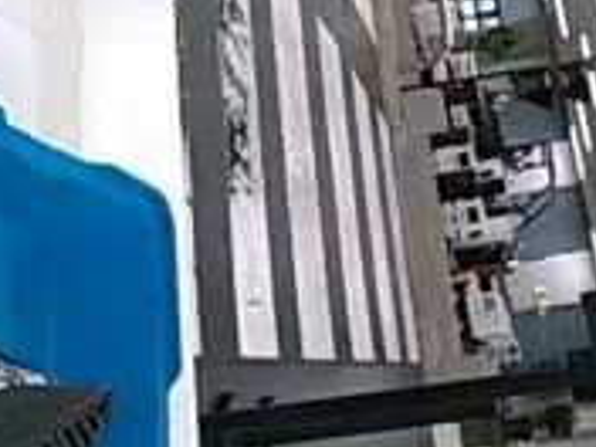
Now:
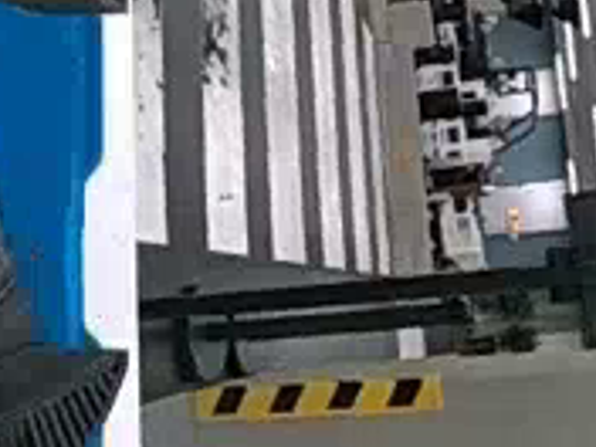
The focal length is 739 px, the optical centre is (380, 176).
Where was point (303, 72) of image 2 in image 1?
[322, 170]
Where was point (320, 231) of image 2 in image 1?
[347, 325]
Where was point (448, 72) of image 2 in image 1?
[464, 153]
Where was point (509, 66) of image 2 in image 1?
[524, 142]
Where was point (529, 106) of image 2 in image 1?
[547, 180]
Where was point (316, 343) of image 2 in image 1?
[350, 442]
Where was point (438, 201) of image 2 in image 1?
[463, 282]
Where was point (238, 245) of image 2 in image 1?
[269, 348]
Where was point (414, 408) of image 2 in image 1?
out of view
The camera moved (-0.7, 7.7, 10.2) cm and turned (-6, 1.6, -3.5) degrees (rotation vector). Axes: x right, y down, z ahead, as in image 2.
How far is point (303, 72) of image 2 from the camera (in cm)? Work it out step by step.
Same point in image 1: (322, 170)
Lens distortion: small
Corrected for the turn = (322, 170) rotated by (6, -1.6, 3.5) degrees = (304, 88)
Shift in y = 88 - 72 = 16 px
Pixels from centre = 88 - 176 = -88 px
Depth = (focal length * move down - pixels from centre * move ahead) / shift = (739 * 7.7 - (-88) * 10.2) / 16 = (5690.3 - (-897.6)) / 16 = 6587.9 / 16 = 411.7 cm
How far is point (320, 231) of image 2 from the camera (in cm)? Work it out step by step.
Same point in image 1: (347, 325)
Lens distortion: small
Corrected for the turn = (347, 325) rotated by (6, -1.6, 3.5) degrees = (320, 243)
Shift in y = 243 - 231 = 12 px
Pixels from centre = 243 - 176 = 67 px
Depth = (focal length * move down - pixels from centre * move ahead) / shift = (739 * 7.7 - 67 * 10.2) / 12 = (5690.3 - 683.4) / 12 = 5006.9 / 12 = 417.2 cm
